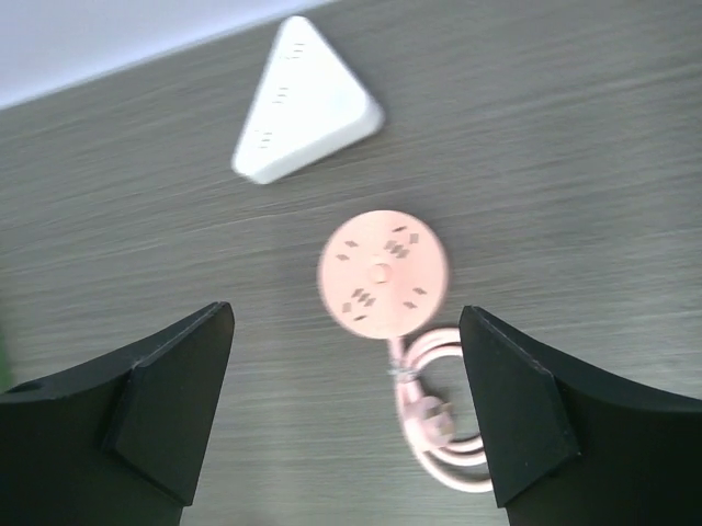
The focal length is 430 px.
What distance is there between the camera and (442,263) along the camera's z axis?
12.56 inches

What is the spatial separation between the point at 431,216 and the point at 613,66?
0.583 ft

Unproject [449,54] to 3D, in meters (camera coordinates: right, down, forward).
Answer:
(0.083, -0.178, 0.365)

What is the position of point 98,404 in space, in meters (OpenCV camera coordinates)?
(-0.043, 0.024, 0.071)

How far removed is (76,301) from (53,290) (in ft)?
0.122

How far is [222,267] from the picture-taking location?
0.408 m

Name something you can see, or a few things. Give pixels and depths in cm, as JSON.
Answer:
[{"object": "white triangular power strip", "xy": [305, 101], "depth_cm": 35.7}, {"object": "round pink socket", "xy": [383, 273], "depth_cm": 32.8}]

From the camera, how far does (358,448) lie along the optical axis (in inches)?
13.74

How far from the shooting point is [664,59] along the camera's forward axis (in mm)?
315

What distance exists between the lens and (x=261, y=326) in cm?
38.8

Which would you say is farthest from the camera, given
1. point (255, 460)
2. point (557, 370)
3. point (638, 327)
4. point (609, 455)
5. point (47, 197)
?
point (47, 197)

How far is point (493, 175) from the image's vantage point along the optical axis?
34.2 cm

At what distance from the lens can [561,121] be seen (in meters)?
0.331

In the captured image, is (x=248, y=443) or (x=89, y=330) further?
(x=89, y=330)

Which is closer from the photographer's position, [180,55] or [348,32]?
[348,32]

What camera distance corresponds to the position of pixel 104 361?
0.300 feet

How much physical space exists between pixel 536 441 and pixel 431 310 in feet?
0.749

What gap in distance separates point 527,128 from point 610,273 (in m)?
0.127
